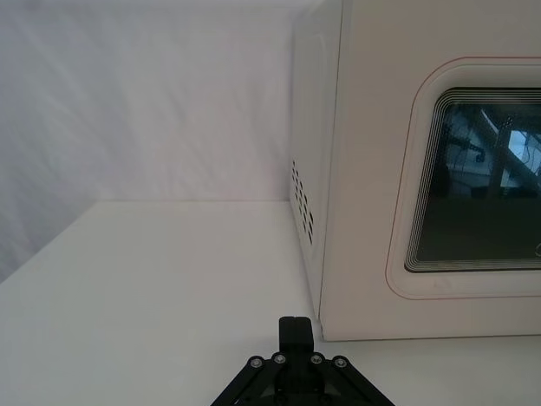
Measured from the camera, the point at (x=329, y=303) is 24.8 cm away.
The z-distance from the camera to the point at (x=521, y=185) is 21.8 cm.
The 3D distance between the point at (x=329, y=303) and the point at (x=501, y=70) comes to 17.8 cm.
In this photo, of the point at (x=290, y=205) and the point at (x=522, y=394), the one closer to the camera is the point at (x=522, y=394).
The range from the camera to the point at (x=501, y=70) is 18.0 cm.
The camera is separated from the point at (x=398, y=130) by 19.3 cm.
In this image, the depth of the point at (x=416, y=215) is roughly 22.0 cm.
